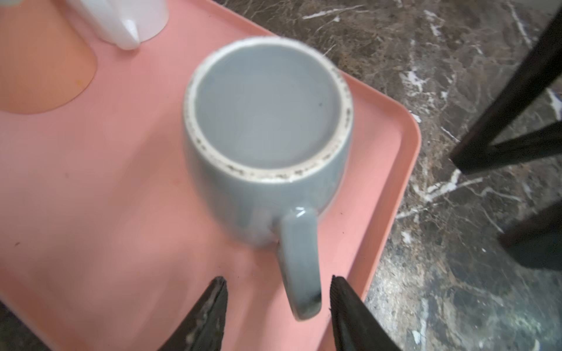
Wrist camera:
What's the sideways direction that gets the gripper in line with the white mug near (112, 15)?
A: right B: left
B
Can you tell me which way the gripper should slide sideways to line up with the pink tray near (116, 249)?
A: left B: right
A
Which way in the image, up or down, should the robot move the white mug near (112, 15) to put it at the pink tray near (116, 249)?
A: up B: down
B
